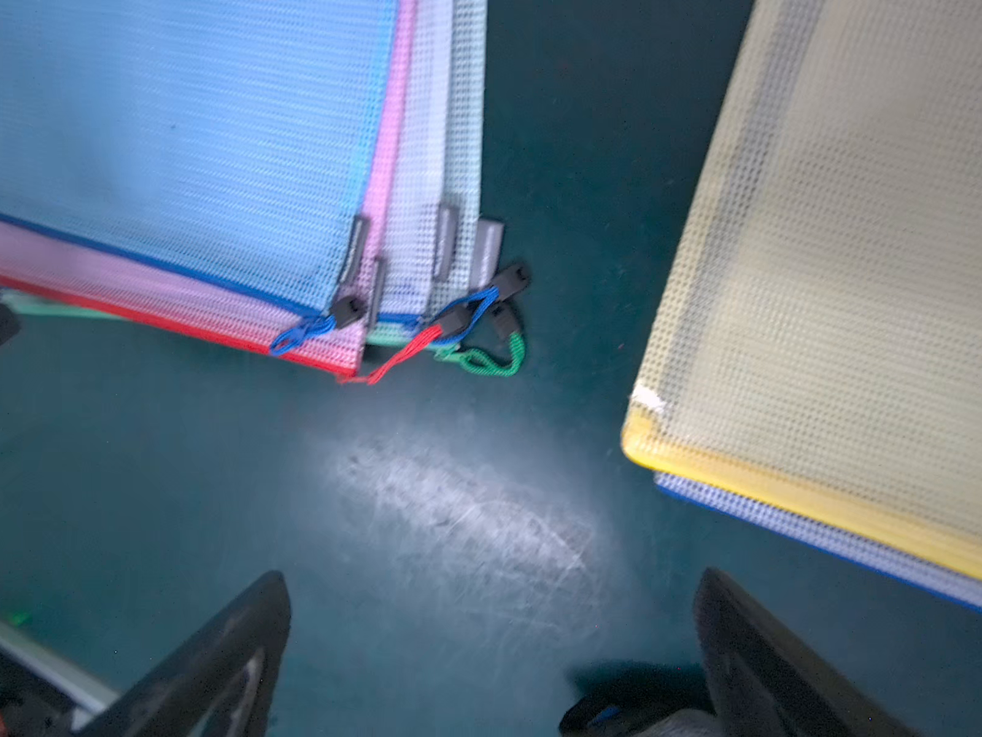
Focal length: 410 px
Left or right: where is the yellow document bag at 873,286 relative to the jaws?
Aligning the TCP with the yellow document bag at 873,286 requires a shift to the right.
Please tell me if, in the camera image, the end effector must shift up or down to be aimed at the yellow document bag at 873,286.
The gripper, to aim squarely at the yellow document bag at 873,286, must move in the image up.
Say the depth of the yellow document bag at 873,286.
The yellow document bag at 873,286 lies at roughly 6.9in from the camera.
